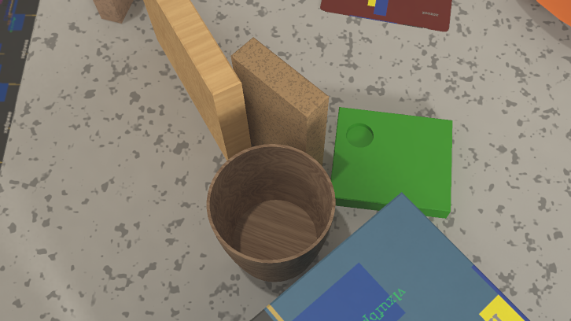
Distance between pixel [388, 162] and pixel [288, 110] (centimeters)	8.3
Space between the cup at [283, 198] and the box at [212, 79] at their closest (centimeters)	2.2
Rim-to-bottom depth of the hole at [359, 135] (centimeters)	0.3
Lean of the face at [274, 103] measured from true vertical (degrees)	0
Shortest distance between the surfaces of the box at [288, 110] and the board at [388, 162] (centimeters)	0.6
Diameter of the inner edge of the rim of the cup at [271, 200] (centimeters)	5.6
